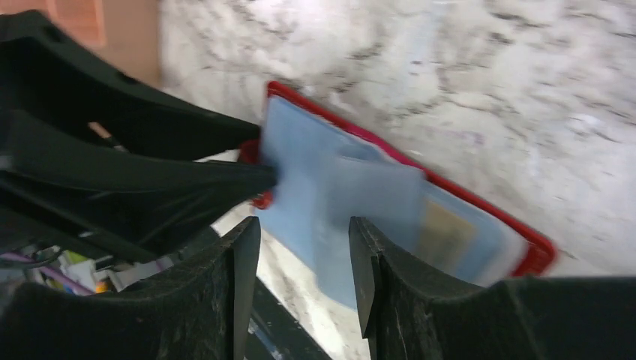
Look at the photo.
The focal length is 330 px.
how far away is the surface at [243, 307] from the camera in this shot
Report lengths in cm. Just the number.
11.3
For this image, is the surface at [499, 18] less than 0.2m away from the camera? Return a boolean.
True
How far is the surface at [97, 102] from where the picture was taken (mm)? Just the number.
153
